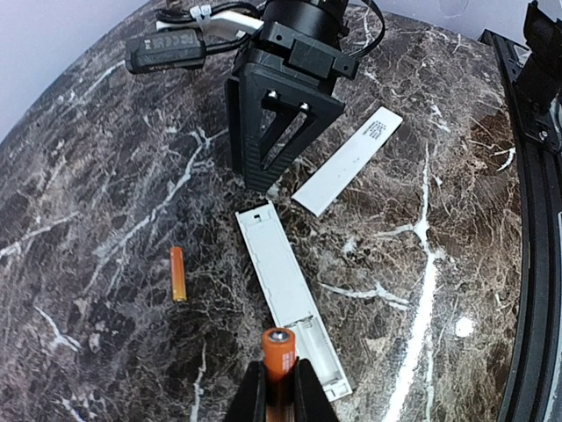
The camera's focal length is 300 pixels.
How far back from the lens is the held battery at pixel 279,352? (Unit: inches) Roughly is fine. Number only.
3

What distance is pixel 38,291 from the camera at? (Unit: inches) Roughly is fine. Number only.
9

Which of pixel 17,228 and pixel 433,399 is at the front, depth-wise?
pixel 433,399

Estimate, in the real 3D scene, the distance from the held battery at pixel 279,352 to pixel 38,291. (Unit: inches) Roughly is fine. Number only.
11

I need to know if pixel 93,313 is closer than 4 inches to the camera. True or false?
False

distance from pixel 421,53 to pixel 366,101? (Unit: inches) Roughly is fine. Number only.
6

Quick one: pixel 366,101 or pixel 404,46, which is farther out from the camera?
pixel 404,46

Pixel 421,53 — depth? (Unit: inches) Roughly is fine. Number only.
14

